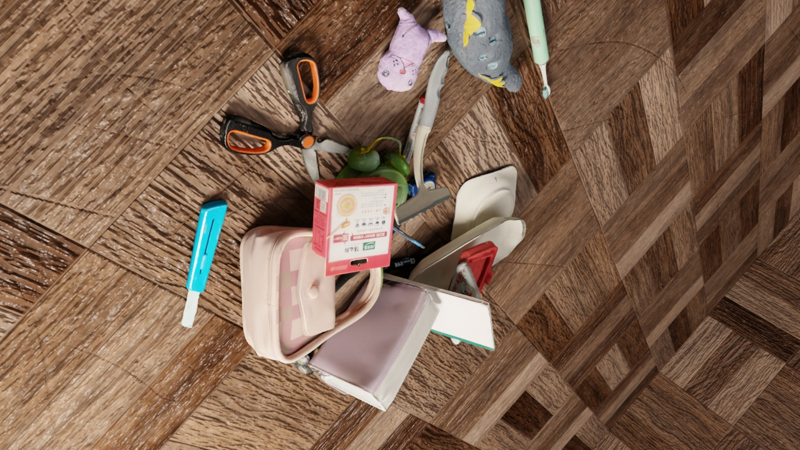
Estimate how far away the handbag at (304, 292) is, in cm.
87.2
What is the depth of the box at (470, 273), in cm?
108.8
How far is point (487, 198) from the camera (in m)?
1.11
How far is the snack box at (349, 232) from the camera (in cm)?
80.9
